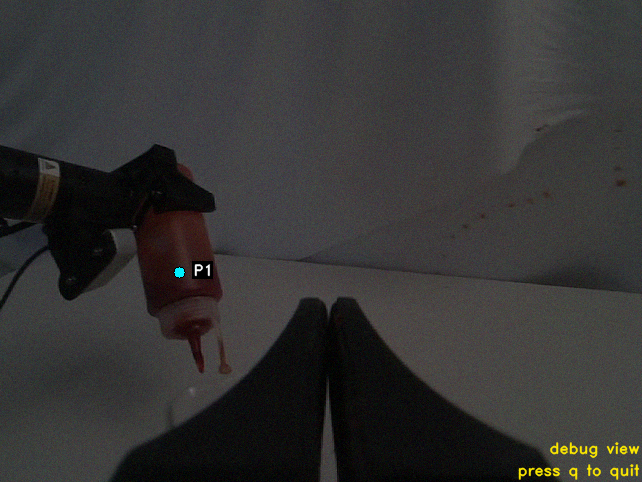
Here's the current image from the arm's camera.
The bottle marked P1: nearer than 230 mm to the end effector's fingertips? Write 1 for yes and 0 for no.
0
